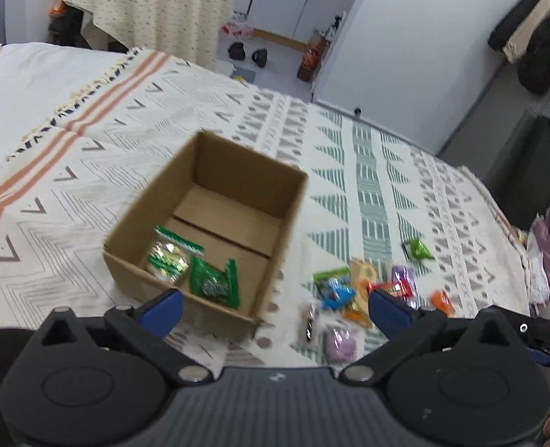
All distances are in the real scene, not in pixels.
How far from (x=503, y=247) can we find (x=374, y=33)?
1.312 meters

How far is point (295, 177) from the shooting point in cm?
35.2

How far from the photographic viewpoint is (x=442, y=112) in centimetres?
149.0

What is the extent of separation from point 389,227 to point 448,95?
1488mm

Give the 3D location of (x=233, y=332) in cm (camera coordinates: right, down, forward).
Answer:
(-3.9, 10.2, 24.9)

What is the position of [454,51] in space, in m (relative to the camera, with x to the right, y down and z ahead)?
(1.041, -0.999, 1.164)

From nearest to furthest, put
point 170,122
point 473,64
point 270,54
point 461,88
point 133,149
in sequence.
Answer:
1. point 133,149
2. point 170,122
3. point 473,64
4. point 461,88
5. point 270,54

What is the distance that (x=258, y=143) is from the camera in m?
0.547

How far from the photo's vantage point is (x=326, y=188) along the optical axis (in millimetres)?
509

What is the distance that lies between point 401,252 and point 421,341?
16.96 inches

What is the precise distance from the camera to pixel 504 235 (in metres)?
0.585

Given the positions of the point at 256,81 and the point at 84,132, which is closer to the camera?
the point at 84,132

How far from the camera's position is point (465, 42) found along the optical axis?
1.092 metres

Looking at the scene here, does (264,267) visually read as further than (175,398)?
Yes

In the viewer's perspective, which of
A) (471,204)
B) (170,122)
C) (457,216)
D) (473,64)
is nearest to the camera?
(170,122)

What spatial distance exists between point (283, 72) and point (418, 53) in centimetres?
102.3

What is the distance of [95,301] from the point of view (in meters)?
0.270

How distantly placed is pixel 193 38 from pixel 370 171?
27.55 inches

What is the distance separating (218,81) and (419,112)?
4.678ft

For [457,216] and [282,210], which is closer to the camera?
[282,210]

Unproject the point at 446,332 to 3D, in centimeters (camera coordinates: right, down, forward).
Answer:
(5.7, 3.7, 7.7)

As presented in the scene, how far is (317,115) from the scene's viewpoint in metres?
0.685

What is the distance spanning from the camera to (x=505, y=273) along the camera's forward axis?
1.674 ft
